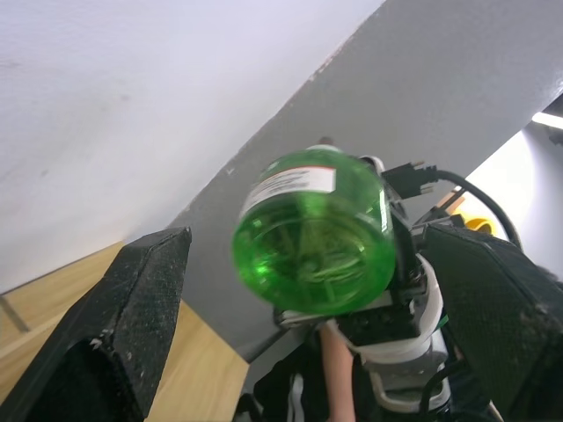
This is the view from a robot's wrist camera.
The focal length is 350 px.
### How far is point (461, 138) from where the picture was taken?
0.681 metres

### How far is point (192, 53) from where the picture was taken?
0.256 metres

### How far is point (289, 272) from where the picture was taken?
0.128 metres

### How far is point (535, 346) from where the picture was taken?
0.062 metres

### How far is point (118, 221) from where the picture was taken?
0.466 metres

